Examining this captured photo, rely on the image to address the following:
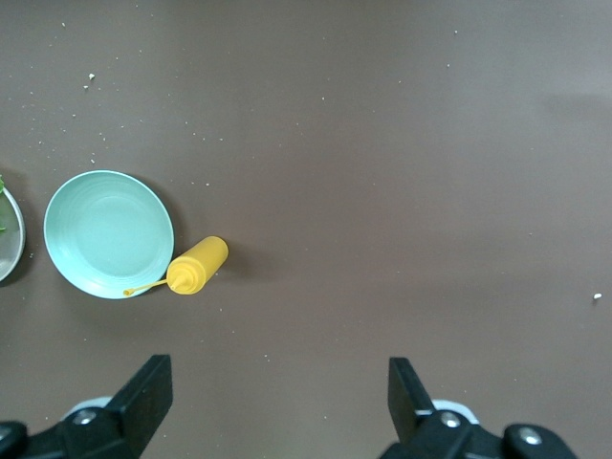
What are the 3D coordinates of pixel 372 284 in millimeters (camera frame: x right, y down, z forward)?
(102, 85, 591)

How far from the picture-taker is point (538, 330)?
0.602m

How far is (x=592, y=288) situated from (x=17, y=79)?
0.941 meters

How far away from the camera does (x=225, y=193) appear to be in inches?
22.35

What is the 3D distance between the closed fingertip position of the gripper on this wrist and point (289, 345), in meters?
0.467

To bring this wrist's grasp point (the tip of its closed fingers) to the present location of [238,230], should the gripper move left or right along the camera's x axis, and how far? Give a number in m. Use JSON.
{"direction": "left", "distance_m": 0.098}

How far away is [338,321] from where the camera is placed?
0.603 metres

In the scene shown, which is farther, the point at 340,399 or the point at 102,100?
the point at 340,399

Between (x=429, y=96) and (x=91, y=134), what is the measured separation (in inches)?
20.03

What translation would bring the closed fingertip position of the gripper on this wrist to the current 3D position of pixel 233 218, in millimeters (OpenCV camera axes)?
(-105, -79, 410)

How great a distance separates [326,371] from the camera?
0.619m

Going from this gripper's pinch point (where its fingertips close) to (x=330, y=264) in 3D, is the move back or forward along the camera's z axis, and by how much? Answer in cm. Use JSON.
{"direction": "forward", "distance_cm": 42.2}

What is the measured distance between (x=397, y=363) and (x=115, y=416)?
9.7 centimetres

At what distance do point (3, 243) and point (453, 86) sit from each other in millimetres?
735

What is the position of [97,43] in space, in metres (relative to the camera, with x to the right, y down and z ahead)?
(-0.307, -0.273, 0.532)

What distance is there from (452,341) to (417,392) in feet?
1.786

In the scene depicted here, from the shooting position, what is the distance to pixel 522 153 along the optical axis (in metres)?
0.552

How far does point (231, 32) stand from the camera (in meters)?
0.527

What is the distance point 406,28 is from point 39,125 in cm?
56.3

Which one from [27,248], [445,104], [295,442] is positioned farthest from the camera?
[295,442]

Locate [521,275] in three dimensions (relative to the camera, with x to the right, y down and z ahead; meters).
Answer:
(0.340, 0.071, 0.586)

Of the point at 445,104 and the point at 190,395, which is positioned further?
the point at 190,395

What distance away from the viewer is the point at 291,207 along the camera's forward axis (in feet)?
1.870

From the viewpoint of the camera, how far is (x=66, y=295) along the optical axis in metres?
0.602

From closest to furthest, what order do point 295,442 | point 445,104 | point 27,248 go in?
point 445,104 < point 27,248 < point 295,442

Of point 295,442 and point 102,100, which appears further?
point 295,442

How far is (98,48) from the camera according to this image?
0.533 meters
